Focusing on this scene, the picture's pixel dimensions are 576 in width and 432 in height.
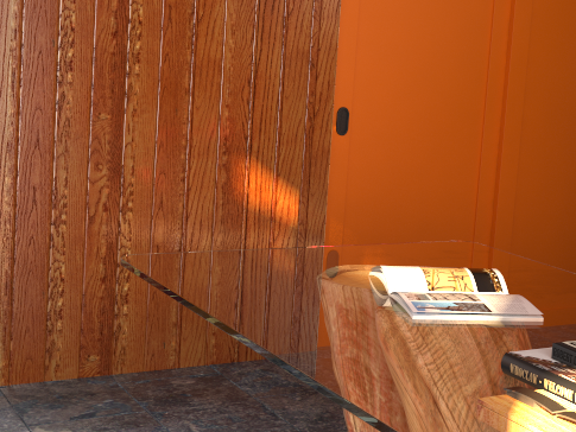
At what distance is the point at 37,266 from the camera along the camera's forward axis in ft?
11.8

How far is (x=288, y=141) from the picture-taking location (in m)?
3.96

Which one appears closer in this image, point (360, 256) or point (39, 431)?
point (360, 256)

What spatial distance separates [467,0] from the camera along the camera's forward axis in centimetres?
430

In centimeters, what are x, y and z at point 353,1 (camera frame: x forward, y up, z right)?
(403, 83, 25)

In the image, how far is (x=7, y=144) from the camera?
3480 millimetres

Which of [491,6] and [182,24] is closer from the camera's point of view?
[182,24]

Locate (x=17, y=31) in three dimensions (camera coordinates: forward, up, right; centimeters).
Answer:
(343, 60, -87)

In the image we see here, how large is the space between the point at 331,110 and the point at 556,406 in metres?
2.52

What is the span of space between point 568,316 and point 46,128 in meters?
1.91

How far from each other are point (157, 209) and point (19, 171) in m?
0.50

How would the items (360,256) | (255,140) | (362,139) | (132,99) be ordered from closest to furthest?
(360,256), (132,99), (255,140), (362,139)

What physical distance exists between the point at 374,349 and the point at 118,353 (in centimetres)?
193

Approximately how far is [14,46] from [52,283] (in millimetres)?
804

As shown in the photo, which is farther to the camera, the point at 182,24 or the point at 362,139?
the point at 362,139

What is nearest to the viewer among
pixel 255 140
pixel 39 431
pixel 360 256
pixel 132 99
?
pixel 360 256

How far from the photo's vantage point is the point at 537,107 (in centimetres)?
453

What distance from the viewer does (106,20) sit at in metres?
3.56

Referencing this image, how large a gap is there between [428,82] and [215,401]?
1587 millimetres

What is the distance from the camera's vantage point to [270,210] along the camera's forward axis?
397 cm

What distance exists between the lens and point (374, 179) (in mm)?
4237

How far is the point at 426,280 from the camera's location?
252 cm

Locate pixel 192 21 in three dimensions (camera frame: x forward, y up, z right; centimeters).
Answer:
(370, 68, -33)
